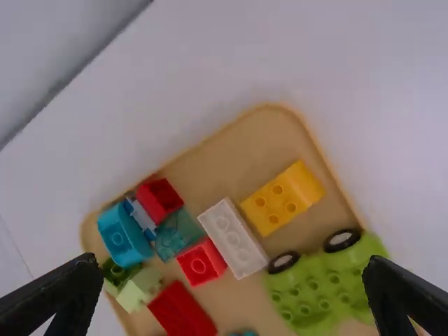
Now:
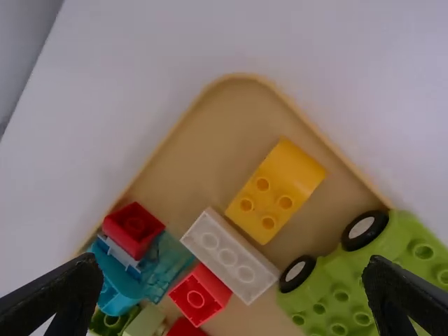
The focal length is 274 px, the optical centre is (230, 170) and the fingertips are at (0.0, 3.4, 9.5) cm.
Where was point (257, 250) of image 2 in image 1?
[256, 239]
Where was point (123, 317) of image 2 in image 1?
[126, 271]
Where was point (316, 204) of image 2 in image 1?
[310, 215]
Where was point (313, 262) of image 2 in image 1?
[297, 257]
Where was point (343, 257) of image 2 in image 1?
[321, 257]
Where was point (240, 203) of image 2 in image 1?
[256, 199]
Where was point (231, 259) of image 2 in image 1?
[234, 241]
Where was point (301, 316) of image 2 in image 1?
[279, 294]
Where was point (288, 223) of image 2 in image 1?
[288, 224]
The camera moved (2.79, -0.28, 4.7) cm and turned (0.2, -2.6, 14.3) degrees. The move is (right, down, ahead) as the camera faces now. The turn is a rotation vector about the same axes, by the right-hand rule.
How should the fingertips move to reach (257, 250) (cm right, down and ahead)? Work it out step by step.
In image 1: (256, 239)
Lens distortion: small
With the camera's turn undone = (256, 239) rotated by (-0.2, 2.6, -14.3) degrees = (285, 230)
Shift in x = 285 - 257 = 28 px
Pixels from centre = 285 - 230 = 55 px
Depth = (focal length × move right - pixels from centre × move ahead) / shift = (274 × 2.79 - 55 × 4.7) / 28 = (764.46 - 258.5) / 28 = 505.96 / 28 = 18.1 cm
Right of the camera = (x - centre x) × depth / focal length = (257 - 230) × 18.1 / 274 = 1.8 cm
Down from the camera = (y - centre y) × depth / focal length = (250 - 170) × 18.1 / 274 = 5.3 cm
From the fingertips = (right, down, depth) - fingertips = (1.8, 5.3, 18.1) - (0.0, 3.4, 9.5) = (1.8, 1.9, 8.6) cm
Would closing now pinch that exact spot? no
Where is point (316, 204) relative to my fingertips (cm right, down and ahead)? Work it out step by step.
In image 1: (310, 215)
Lens distortion: small
With the camera's turn undone = (310, 215) rotated by (-0.2, 2.6, -14.3) degrees = (333, 194)
Shift in x = 333 - 316 = 17 px
Pixels from centre = 333 - 230 = 103 px
Depth = (focal length × move right - pixels from centre × move ahead) / shift = (274 × 2.79 - 103 × 4.7) / 17 = (764.46 - 484.1) / 17 = 280.36 / 17 = 16.5 cm
Right of the camera = (x - centre x) × depth / focal length = (316 - 230) × 16.5 / 274 = 5.2 cm
Down from the camera = (y - centre y) × depth / focal length = (204 - 170) × 16.5 / 274 = 2.0 cm
From the fingertips = (right, down, depth) - fingertips = (5.2, 2.0, 16.5) - (0.0, 3.4, 9.5) = (5.2, -1.4, 7.0) cm
Would closing now pinch that exact spot? no
